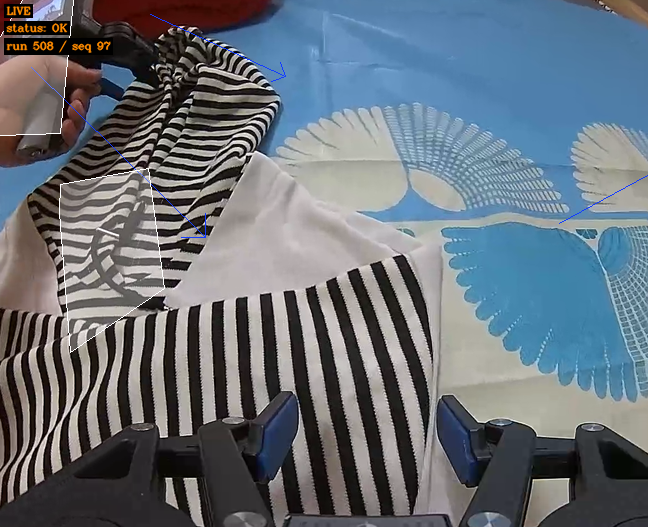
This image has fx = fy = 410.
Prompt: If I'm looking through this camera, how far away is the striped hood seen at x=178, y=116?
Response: around 39.7 cm

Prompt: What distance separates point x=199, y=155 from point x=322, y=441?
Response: around 27.9 cm

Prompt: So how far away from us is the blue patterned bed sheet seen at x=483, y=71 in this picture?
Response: around 45.6 cm

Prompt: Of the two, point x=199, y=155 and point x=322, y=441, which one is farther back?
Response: point x=199, y=155

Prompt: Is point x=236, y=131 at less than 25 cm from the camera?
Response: nope

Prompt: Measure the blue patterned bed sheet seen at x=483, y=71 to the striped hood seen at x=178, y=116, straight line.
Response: around 36.4 cm

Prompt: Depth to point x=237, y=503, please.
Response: around 6.1 cm

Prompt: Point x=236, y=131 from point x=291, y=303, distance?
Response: around 20.5 cm

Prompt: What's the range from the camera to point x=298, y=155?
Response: around 37.3 cm

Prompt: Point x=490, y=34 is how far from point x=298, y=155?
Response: around 40.5 cm

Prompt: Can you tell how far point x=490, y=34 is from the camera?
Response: around 52.9 cm

